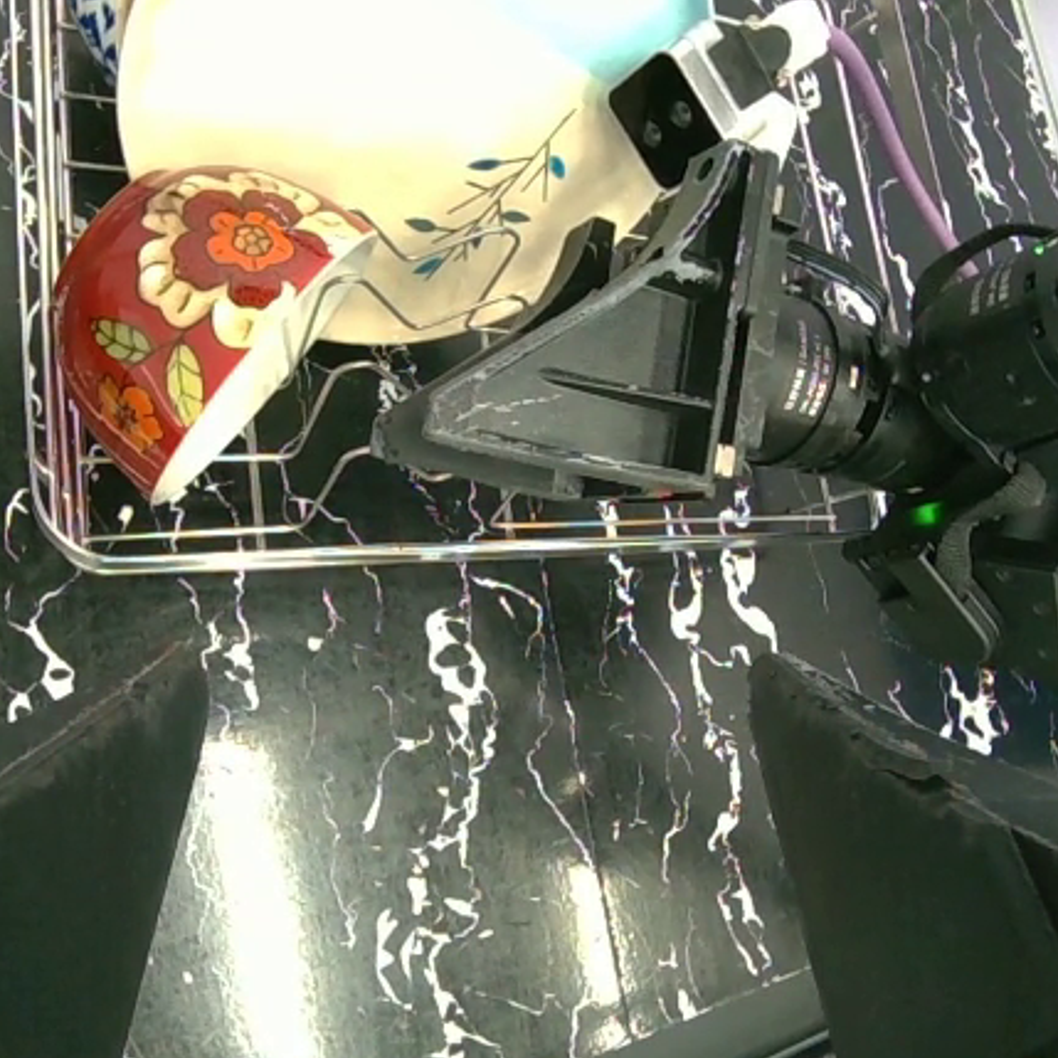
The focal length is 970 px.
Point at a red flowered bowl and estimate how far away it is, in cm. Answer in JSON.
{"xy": [198, 289], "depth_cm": 26.4}
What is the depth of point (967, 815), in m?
0.086
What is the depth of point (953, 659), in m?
0.347
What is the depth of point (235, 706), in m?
0.378
